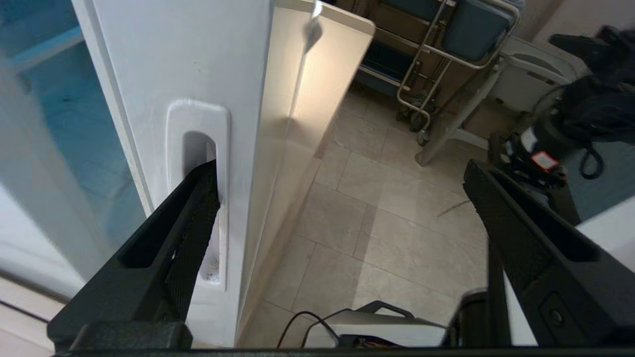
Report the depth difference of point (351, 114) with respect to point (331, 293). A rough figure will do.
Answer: 0.7m.
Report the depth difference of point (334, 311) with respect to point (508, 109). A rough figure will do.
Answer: -0.4m.
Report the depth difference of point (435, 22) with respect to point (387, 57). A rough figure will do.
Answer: -0.3m.
